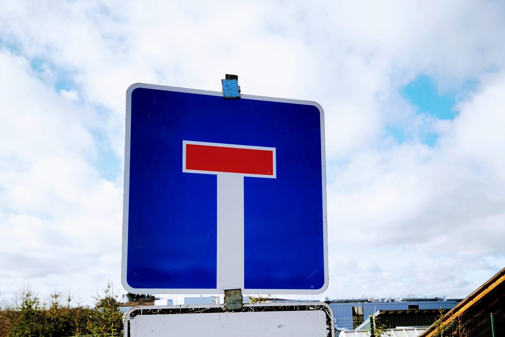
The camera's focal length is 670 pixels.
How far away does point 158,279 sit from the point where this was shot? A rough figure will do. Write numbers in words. One hundred eighty-nine centimetres
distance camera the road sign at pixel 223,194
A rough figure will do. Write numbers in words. One hundred ninety-seven centimetres
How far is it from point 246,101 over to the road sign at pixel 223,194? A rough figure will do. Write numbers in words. Thirty-one centimetres
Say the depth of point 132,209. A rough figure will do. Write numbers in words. One hundred ninety-one centimetres
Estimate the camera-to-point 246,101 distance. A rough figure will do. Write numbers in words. Two hundred eight centimetres
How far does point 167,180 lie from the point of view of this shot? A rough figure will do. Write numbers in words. One hundred ninety-five centimetres
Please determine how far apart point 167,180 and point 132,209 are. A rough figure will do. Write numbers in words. Thirteen centimetres
